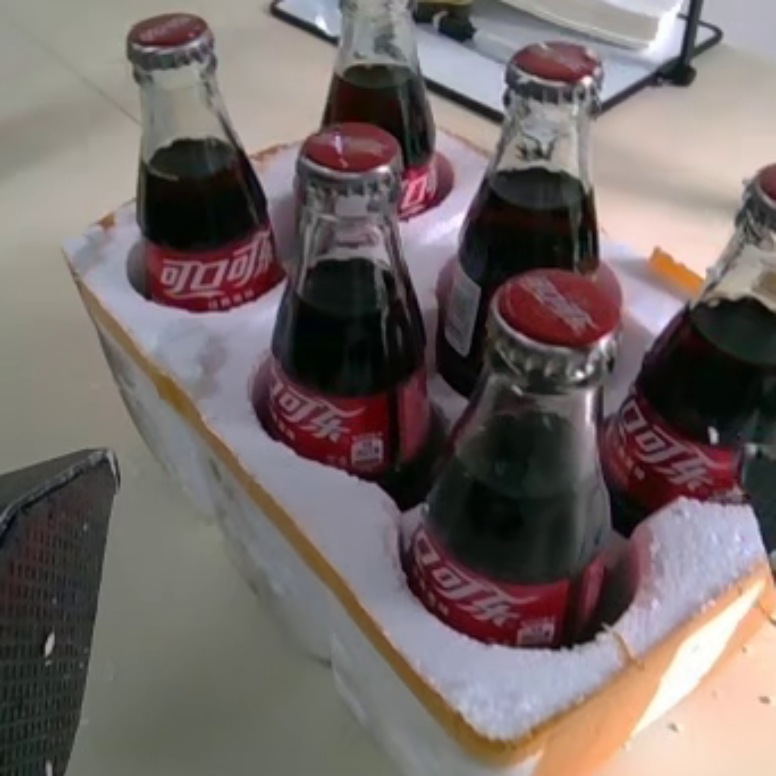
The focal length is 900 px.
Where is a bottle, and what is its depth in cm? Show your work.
Pixel: (198, 194)
Edge pixels: (190, 14), (215, 308)
Size in pixels = √((215 − 190)² + (308 − 14)²) = 295 px
Real size ≈ 9.4 cm
Distance from the camera = focal length × real size / size in pixels = 900 × 9.4 / 295 = 28.7 cm
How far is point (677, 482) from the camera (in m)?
0.25
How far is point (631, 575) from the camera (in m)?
0.23
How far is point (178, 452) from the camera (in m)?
0.33
